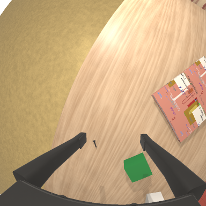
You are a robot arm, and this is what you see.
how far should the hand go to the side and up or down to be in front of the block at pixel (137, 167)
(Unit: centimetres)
right 5.2 cm and down 10.0 cm
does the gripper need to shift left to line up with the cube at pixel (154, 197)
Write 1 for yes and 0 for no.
0
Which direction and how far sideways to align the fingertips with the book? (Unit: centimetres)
right 19.2 cm
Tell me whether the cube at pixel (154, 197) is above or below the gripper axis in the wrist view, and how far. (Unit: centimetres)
down 24.7 cm
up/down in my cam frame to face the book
up
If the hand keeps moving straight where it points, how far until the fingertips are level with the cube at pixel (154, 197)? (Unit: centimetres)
7.2 cm
